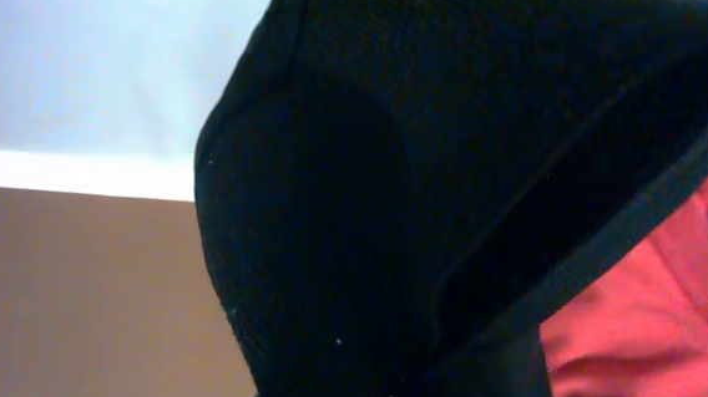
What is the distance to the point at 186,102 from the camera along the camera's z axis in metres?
0.308

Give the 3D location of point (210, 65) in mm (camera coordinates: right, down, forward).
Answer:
(-101, -93, 281)

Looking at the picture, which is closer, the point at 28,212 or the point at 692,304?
the point at 692,304

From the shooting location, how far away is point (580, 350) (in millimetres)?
211

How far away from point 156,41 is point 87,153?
0.150m

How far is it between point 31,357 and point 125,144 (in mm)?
191

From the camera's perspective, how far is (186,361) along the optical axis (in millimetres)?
400

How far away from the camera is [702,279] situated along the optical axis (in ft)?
0.612

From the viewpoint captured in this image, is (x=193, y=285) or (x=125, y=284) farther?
(x=193, y=285)

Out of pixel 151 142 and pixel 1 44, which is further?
pixel 151 142

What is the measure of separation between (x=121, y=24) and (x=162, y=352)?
29.8cm

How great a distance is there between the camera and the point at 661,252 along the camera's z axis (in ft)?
0.650

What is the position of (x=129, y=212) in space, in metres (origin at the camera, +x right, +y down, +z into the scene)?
(-0.220, 0.013, 0.391)

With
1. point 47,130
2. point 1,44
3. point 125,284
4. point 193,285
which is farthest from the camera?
point 193,285

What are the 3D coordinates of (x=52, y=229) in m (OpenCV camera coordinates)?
(-0.262, 0.027, 0.345)

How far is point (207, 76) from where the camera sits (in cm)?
28.8

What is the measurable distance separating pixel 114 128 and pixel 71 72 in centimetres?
6.6

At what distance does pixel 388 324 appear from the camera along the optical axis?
0.074 m

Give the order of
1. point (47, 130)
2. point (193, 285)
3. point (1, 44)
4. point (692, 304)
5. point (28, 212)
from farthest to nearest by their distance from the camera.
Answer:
point (193, 285) > point (28, 212) > point (47, 130) > point (1, 44) > point (692, 304)

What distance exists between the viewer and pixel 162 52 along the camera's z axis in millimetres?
265

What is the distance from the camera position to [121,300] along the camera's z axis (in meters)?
0.371

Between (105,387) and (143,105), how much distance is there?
255mm

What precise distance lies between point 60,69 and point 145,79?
0.168 feet
